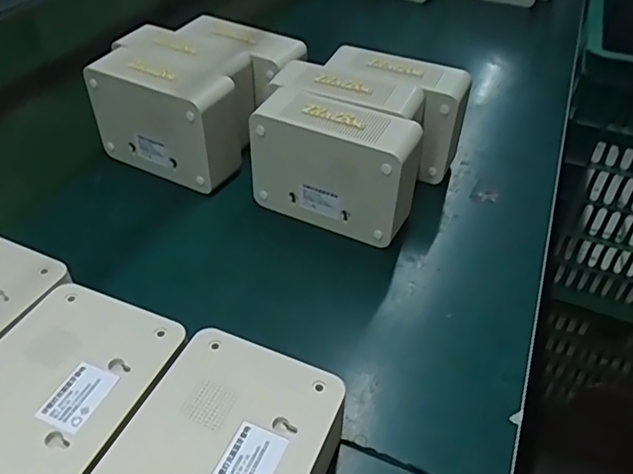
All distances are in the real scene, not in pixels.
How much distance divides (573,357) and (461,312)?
0.652m

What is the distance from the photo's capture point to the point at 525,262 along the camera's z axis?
1.629ft

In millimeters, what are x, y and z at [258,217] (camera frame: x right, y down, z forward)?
(-55, -19, 528)

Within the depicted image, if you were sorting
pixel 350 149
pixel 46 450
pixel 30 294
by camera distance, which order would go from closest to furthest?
pixel 46 450 < pixel 30 294 < pixel 350 149

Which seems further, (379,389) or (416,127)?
(416,127)

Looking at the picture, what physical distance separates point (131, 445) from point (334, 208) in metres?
0.264

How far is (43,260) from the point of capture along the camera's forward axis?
1.306 ft

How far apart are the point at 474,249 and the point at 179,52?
33.3cm

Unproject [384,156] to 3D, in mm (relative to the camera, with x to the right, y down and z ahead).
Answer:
(52, -62, 435)

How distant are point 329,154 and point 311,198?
5.4 centimetres

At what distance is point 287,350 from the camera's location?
1.421 feet

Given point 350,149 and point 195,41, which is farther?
point 195,41

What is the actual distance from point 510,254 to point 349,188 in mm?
159

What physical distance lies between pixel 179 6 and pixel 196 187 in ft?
2.485

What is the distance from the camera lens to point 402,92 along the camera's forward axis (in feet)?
1.699

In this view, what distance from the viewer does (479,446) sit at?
366mm

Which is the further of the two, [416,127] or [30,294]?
[416,127]

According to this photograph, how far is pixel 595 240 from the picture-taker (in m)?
0.825

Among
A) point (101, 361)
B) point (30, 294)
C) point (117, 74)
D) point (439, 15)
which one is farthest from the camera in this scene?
point (439, 15)

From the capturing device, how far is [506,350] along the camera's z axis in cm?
41.8

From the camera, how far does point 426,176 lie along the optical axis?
56.0cm

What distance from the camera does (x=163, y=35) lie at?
564mm

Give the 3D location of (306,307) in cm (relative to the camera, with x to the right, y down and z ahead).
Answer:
(-0.8, 5.7, 45.3)
